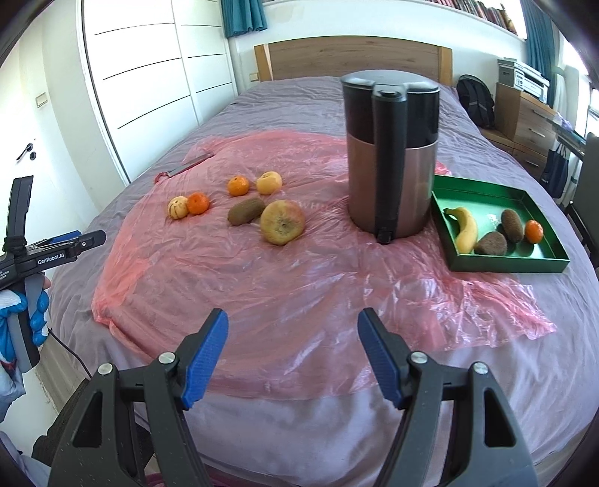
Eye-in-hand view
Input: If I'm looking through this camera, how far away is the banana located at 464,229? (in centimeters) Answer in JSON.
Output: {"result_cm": 27.7}
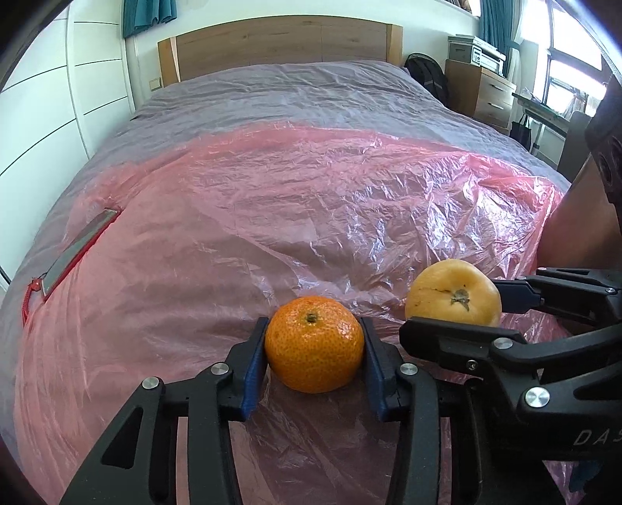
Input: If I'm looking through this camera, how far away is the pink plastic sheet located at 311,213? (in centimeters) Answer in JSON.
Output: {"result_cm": 17.8}
